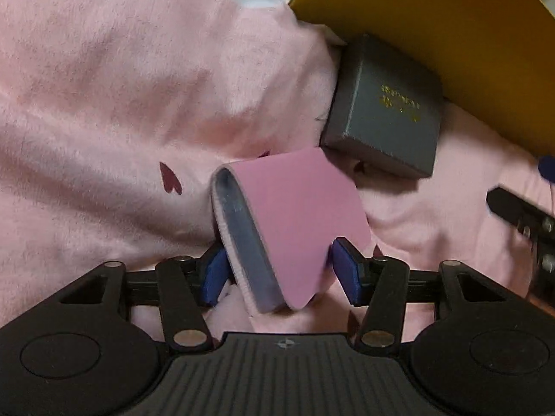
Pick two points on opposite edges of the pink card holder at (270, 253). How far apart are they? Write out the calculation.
True size: about 6.6 cm
Edges: (272, 155), (313, 296)
Size in pixels = sqrt((313 - 272)^2 + (296 - 155)^2) = 147 px
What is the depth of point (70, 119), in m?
0.089
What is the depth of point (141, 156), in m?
0.103
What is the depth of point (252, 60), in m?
0.149
